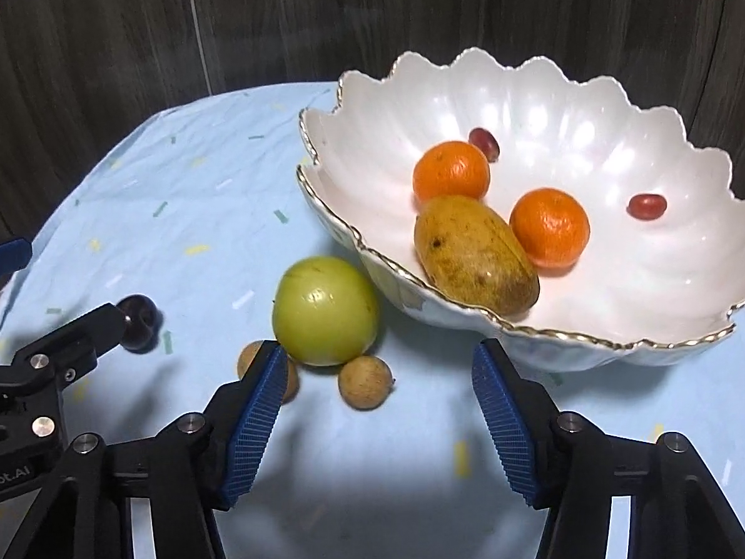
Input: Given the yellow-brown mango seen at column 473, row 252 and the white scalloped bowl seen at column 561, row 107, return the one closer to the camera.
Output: The nearer to the camera, of the yellow-brown mango seen at column 473, row 252 and the white scalloped bowl seen at column 561, row 107, is the yellow-brown mango.
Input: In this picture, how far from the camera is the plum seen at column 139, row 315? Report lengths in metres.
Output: Seen from the camera, the plum seen at column 139, row 315 lies at a depth of 0.169 metres.
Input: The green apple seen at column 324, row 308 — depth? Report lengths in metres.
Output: The green apple seen at column 324, row 308 appears at a camera distance of 0.150 metres.
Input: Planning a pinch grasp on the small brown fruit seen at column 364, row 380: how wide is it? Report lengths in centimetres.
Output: Edge to edge, the small brown fruit seen at column 364, row 380 spans 2.3 centimetres.
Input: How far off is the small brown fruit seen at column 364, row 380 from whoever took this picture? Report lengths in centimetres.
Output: From where the picture was taken, the small brown fruit seen at column 364, row 380 is about 14.9 centimetres away.
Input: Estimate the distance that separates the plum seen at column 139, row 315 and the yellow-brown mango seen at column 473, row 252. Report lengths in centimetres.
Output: Going straight from the plum seen at column 139, row 315 to the yellow-brown mango seen at column 473, row 252 covers 16.8 centimetres.
